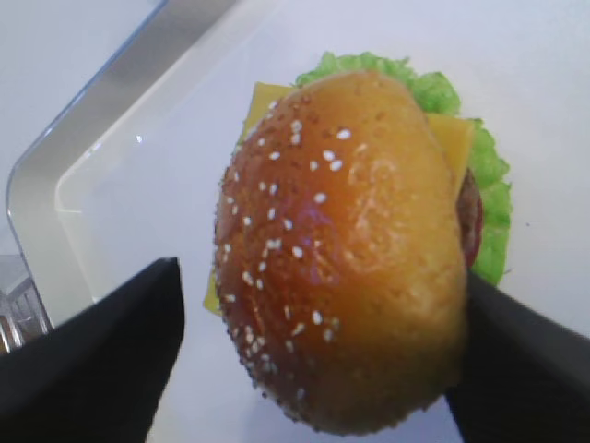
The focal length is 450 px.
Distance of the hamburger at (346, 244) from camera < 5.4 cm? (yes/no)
no
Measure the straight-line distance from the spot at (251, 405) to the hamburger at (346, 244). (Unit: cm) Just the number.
17.3
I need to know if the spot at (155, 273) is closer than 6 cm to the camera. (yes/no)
no
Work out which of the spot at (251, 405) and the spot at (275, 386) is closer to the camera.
spot at (275, 386)
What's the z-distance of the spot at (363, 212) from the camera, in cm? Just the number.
8.4
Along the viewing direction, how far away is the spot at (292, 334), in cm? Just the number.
8.8
